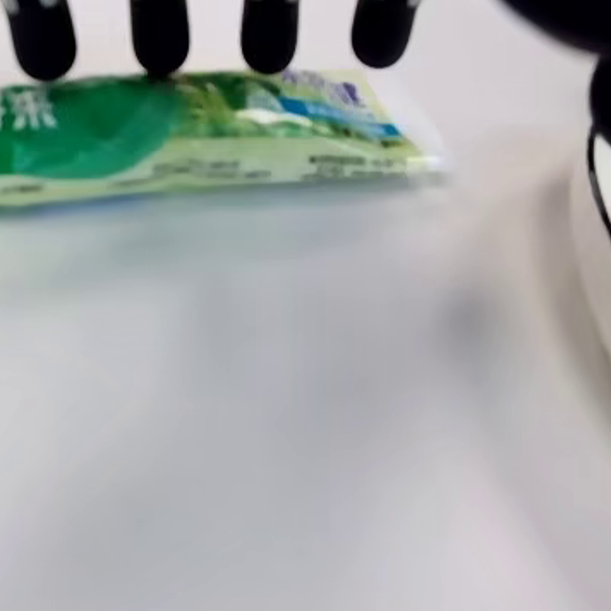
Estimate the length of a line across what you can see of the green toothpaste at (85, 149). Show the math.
Real size ≈ 2.7 cm
Endpoints: (79, 81), (91, 199)
Size in pixels = √((91 − 79)² + (199 − 81)²) = 119 px
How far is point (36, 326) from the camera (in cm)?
14.9
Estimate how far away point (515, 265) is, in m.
0.19
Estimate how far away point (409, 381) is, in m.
0.16
